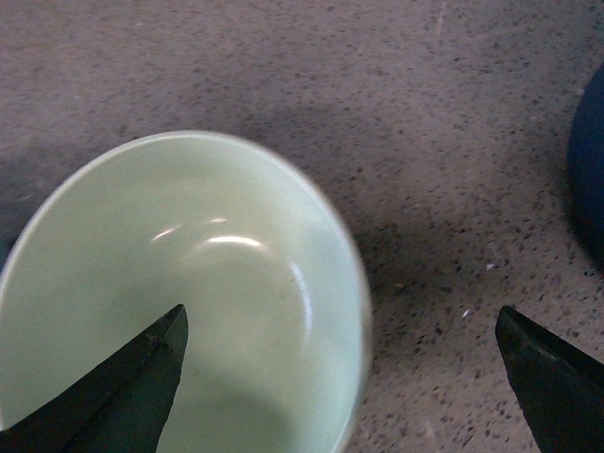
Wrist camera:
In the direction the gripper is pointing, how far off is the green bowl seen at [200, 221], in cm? 5.8 centimeters
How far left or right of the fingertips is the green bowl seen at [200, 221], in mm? left by 49 millimeters
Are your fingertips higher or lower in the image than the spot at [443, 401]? higher
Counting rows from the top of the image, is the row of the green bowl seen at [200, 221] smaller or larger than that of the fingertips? smaller
